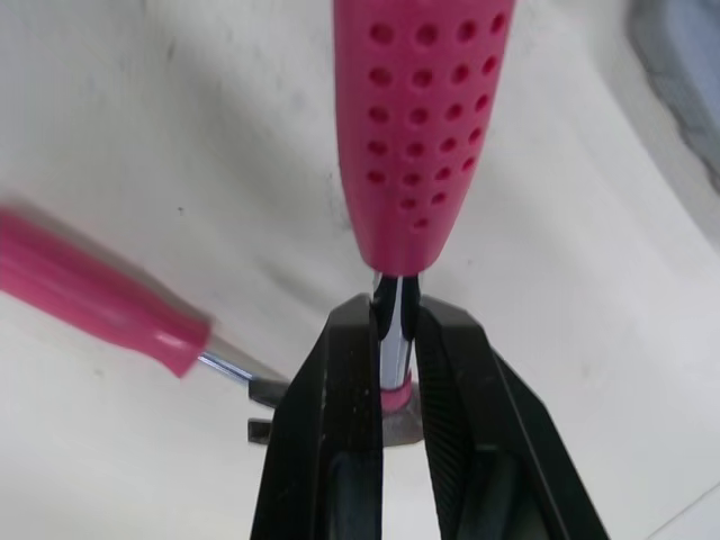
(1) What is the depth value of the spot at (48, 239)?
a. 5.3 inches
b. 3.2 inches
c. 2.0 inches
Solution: a.
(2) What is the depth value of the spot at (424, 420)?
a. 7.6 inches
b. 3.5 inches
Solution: b.
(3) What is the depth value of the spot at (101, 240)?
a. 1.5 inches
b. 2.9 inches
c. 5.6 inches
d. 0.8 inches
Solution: c.
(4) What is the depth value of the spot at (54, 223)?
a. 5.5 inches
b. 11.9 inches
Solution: a.
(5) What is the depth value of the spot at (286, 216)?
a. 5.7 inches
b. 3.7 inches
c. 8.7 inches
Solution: a.
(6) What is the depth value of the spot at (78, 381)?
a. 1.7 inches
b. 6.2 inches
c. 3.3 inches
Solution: b.
